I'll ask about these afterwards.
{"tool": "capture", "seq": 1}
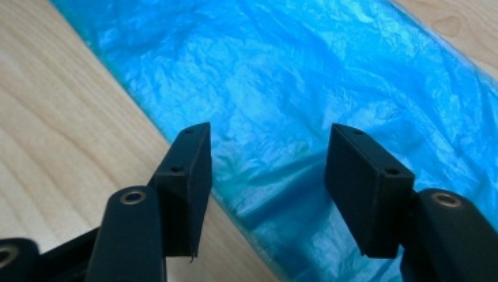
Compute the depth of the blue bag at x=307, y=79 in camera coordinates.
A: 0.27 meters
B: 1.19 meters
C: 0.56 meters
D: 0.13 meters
D: 0.13 meters
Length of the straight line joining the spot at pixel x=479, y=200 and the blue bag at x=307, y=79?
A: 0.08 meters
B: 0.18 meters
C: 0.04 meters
A: 0.08 meters
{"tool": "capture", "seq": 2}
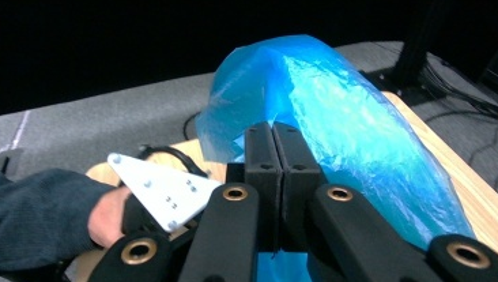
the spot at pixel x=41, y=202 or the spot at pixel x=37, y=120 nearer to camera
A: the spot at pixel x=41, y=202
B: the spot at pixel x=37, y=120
A: the spot at pixel x=41, y=202
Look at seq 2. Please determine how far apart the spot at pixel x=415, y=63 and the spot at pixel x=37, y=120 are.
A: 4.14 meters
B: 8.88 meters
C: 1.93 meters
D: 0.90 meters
C: 1.93 meters
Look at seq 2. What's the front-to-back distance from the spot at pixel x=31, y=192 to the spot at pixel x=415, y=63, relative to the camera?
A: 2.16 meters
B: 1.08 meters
B: 1.08 meters
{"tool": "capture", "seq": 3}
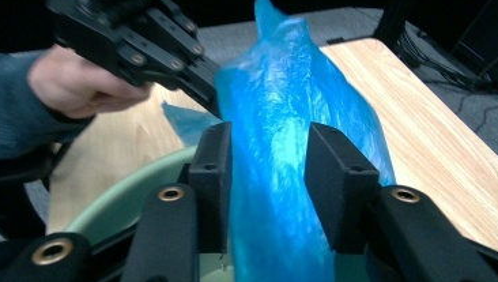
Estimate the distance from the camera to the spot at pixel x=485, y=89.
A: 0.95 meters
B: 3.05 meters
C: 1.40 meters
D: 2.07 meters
C: 1.40 meters
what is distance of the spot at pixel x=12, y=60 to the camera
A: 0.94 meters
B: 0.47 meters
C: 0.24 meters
C: 0.24 meters
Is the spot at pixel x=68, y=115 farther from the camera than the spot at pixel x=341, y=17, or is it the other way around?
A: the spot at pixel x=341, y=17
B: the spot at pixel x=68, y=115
A: the spot at pixel x=341, y=17
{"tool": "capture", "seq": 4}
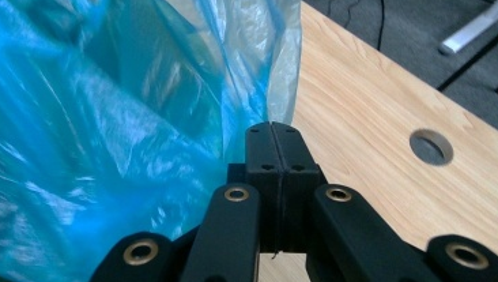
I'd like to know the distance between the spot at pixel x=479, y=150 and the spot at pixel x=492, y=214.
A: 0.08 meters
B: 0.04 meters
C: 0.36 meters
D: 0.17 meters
A: 0.08 meters
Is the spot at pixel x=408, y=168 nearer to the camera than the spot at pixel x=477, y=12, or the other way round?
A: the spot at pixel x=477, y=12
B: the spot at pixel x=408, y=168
B: the spot at pixel x=408, y=168
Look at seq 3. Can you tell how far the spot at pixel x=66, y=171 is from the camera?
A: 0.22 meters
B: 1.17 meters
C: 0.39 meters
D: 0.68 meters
C: 0.39 meters
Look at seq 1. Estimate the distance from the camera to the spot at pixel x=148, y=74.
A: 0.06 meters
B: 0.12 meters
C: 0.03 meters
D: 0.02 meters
B: 0.12 meters
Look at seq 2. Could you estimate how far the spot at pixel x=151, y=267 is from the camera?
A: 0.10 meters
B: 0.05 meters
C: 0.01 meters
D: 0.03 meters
B: 0.05 meters
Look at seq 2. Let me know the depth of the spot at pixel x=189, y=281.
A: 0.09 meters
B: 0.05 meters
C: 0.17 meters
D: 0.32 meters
B: 0.05 meters
